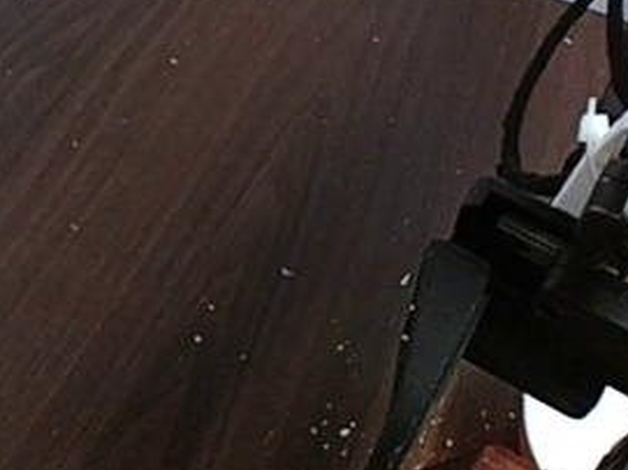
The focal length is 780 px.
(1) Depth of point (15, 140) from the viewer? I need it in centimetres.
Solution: about 47.4 centimetres
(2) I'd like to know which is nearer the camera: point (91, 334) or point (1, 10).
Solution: point (91, 334)
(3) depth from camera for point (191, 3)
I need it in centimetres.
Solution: about 59.3 centimetres
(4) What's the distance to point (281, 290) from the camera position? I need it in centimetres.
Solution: about 43.4 centimetres
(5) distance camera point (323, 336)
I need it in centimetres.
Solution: about 41.9 centimetres
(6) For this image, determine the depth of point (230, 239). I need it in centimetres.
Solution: about 45.1 centimetres
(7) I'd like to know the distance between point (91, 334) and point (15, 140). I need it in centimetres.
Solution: about 15.7 centimetres
